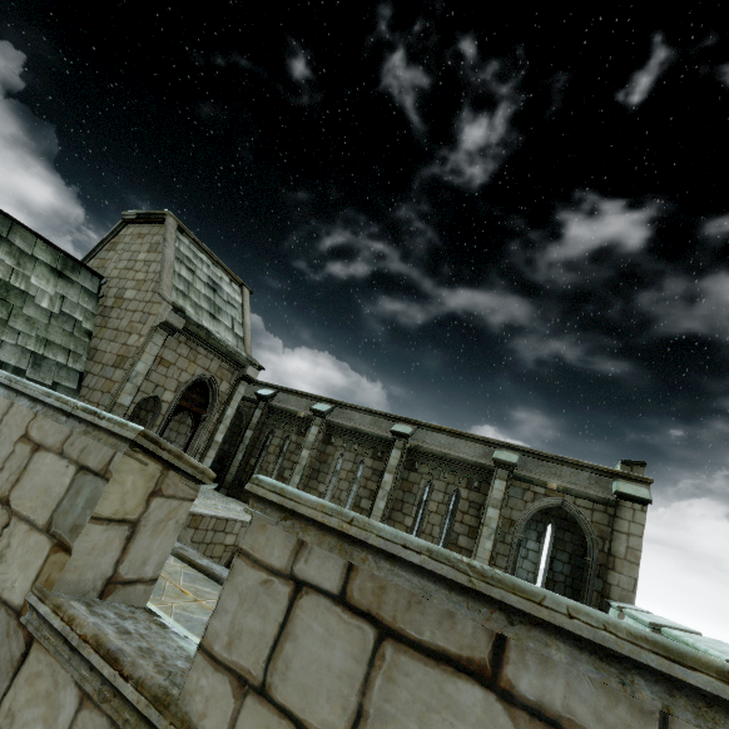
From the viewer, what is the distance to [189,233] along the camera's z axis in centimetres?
1391

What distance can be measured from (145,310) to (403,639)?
40.8 ft

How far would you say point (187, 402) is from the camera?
1262 cm

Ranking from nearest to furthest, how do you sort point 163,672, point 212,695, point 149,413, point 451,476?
point 212,695 → point 163,672 → point 451,476 → point 149,413

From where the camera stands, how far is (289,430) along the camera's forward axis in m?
17.5

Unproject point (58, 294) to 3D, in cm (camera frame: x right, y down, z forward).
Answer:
(-896, -202, 1140)

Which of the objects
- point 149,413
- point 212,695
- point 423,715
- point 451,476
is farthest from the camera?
point 149,413

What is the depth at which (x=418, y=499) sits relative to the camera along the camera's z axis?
1434cm

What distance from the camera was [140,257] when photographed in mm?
12882

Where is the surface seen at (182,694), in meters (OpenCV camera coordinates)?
(-0.67, 1.22, 1.46)

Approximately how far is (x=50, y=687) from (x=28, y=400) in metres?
1.72

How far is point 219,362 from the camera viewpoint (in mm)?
13389

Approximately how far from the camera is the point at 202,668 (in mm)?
1471

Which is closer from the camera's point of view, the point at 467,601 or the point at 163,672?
the point at 467,601

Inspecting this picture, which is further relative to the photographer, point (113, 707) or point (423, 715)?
point (113, 707)

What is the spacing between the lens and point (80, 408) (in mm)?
2321

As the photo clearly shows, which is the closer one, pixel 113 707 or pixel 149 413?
pixel 113 707

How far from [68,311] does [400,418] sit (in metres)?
11.5

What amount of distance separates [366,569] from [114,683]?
1.12 m

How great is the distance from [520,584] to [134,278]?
14112 millimetres

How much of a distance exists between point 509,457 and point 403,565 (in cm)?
1300

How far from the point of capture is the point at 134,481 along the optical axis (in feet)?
6.93

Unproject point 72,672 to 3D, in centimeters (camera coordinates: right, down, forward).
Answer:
(-120, 127, 161)
